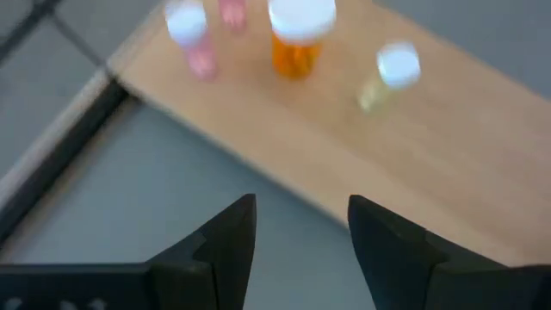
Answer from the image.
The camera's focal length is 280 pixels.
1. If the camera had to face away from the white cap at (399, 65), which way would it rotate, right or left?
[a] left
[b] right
[a] left
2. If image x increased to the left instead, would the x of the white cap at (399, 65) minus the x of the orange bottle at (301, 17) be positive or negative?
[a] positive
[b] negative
[b] negative
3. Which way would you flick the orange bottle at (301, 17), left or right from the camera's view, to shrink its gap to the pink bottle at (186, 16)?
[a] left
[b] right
[a] left
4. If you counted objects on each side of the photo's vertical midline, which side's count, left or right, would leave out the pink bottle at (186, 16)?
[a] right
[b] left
[a] right
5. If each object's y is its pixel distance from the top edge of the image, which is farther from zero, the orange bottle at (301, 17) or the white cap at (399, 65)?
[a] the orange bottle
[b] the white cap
[b] the white cap
